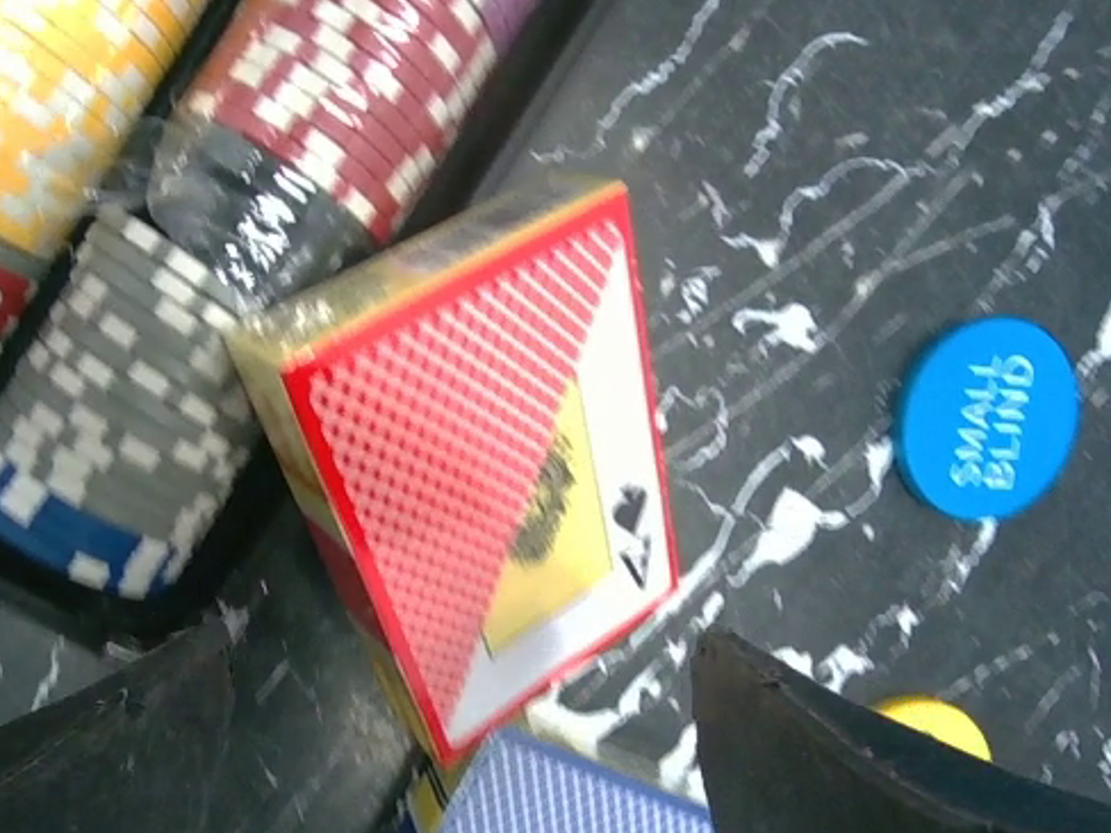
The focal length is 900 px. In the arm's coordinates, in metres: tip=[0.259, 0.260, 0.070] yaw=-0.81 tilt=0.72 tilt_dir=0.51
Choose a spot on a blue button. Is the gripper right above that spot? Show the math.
Blue button: pixel (989, 408)
Where the gripper would land: (445, 634)
Offset right in the image ~ 0.145 m
Offset up in the image ~ 0.039 m
Image right, in the arm's axes = (cos(yaw), sin(yaw)) = (cos(-0.81), sin(-0.81)) = (0.689, -0.724)
Image up, in the arm's axes = (-sin(yaw), cos(yaw)) = (0.724, 0.689)
Move = offset right * image right + offset up * image up = 0.145 * (0.689, -0.724) + 0.039 * (0.724, 0.689) = (0.128, -0.078) m
Target = tip + move = (0.259, 0.260) + (0.128, -0.078) = (0.387, 0.182) m
Distance to move = sqrt(0.128**2 + (-0.078)**2) = 0.150 m
Lined up (within 0.02 m)? 0.150 >= 0.02, so no
